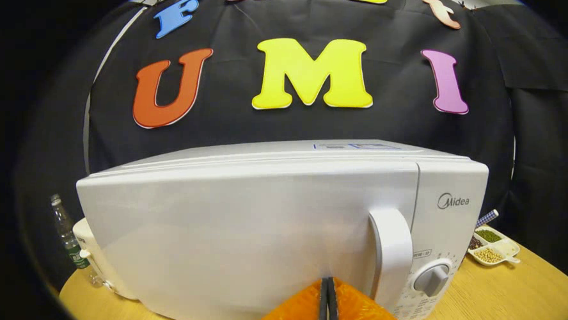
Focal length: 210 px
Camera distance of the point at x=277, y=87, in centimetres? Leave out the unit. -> 54.7
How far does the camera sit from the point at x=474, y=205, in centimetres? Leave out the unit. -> 9.9
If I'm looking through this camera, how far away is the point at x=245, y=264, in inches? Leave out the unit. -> 4.8
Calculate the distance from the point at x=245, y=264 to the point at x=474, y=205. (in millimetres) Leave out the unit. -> 176
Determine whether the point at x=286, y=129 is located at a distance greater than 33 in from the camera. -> nope
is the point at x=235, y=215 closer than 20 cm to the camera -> yep
